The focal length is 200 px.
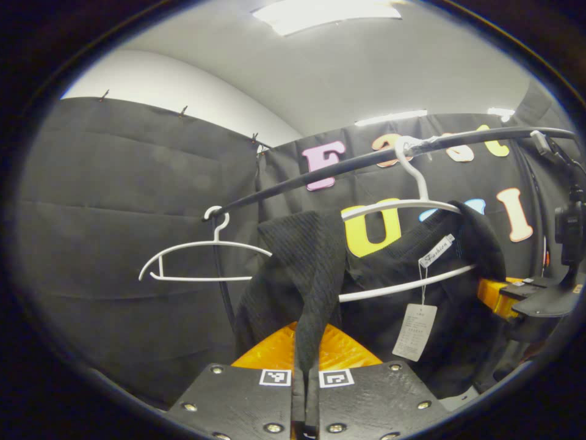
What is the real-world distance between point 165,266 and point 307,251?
0.93m

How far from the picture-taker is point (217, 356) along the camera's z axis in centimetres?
81.9

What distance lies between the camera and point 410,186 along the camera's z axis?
0.95 metres

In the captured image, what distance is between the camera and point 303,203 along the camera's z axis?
1296 millimetres

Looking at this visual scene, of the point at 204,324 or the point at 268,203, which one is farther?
the point at 268,203

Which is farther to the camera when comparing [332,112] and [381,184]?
[332,112]

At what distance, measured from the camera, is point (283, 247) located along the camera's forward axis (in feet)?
0.50

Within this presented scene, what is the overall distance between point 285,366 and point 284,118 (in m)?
3.23

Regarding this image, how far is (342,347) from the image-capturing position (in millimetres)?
89

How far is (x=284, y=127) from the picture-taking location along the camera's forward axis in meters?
2.64

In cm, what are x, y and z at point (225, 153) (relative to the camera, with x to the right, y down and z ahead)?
(-48.6, -54.0, 126.3)

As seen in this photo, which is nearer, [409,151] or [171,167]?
[409,151]

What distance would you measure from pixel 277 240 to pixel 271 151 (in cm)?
152.6

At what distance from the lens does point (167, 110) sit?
0.92 meters

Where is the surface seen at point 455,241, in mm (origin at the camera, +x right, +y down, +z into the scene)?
(223, 33, 200)

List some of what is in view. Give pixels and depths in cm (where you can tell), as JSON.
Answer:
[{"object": "paper tag", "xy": [415, 333]}, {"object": "empty white hanger", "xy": [195, 256]}, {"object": "black knit garment", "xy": [305, 262], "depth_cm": 14.4}, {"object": "dark rail", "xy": [342, 165], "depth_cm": 27.8}]

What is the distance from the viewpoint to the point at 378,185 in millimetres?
1061

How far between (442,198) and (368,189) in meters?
0.45
